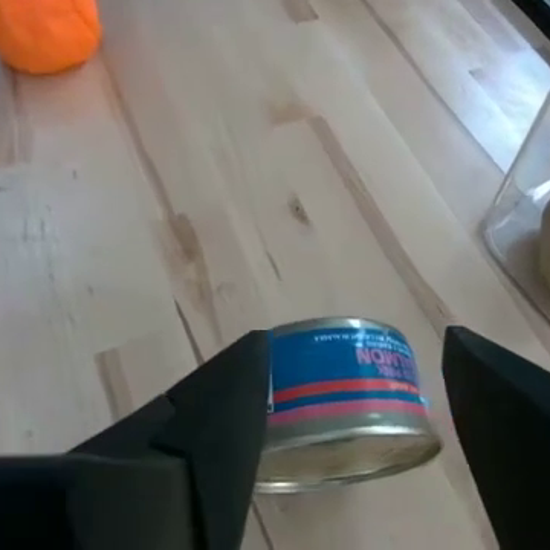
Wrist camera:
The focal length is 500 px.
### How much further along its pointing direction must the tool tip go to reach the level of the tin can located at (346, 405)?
38 millimetres

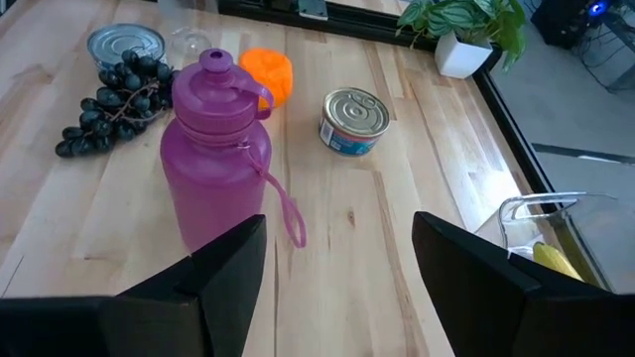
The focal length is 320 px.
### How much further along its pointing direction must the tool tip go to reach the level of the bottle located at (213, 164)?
89 millimetres

